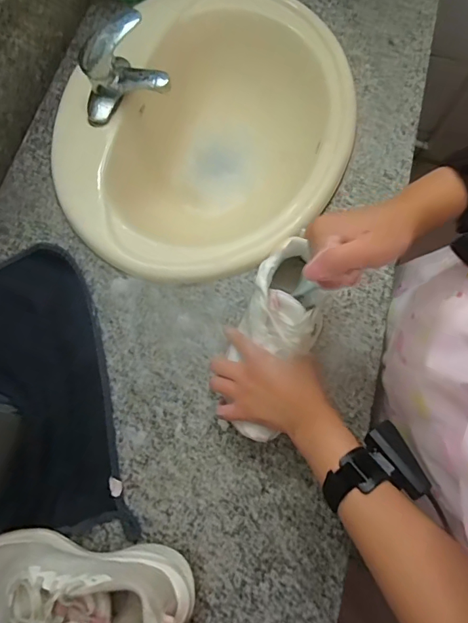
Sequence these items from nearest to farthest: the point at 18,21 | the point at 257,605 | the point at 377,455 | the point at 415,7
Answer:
1. the point at 377,455
2. the point at 257,605
3. the point at 18,21
4. the point at 415,7

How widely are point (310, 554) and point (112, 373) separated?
1.048ft

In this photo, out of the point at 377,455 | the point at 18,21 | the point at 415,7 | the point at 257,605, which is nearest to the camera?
the point at 377,455

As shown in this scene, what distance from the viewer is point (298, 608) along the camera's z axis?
521 millimetres

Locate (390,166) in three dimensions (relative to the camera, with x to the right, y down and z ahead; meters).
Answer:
(0.232, -0.217, 0.624)

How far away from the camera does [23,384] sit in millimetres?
576

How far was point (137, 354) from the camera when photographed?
596 mm

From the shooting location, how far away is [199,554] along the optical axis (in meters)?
0.54

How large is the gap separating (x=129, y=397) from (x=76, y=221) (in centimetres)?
26.5

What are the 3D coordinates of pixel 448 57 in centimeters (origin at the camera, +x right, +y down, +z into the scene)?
(53.7, -63.4, 101.4)

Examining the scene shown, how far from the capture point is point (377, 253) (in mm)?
340

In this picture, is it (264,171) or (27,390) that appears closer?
(27,390)

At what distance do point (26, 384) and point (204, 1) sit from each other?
66.1cm

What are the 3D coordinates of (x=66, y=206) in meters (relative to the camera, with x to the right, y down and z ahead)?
(-0.246, -0.157, 0.645)

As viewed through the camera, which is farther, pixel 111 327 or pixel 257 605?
pixel 111 327

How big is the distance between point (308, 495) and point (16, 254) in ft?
1.66

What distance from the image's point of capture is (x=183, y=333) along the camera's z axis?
597 millimetres

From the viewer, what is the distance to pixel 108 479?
56.2cm

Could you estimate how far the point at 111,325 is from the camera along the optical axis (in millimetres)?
604

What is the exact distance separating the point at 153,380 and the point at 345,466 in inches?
10.88

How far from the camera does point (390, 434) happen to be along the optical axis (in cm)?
44.3

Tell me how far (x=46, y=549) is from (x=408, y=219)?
0.50m

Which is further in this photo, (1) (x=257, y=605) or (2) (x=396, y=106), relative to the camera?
(2) (x=396, y=106)
